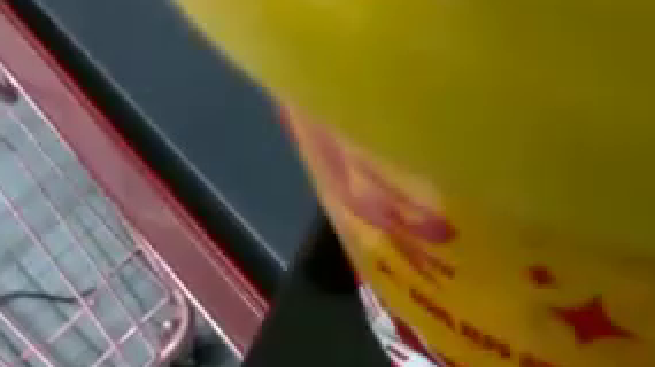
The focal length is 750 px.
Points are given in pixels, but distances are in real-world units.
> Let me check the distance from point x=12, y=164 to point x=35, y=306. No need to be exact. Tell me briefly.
roughly 28 cm
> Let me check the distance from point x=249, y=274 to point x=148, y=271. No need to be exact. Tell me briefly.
roughly 114 cm
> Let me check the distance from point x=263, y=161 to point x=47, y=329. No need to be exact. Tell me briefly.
roughly 124 cm
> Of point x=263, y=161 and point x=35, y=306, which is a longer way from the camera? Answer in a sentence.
Point x=35, y=306 is deeper.
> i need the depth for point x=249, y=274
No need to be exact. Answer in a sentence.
Point x=249, y=274 sits about 26 cm away.
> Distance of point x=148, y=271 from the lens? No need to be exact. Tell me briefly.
About 137 cm from the camera.
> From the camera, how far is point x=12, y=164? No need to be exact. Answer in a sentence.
The camera is 153 cm from point x=12, y=164.
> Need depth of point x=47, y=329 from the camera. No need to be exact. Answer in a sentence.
That's 141 cm.
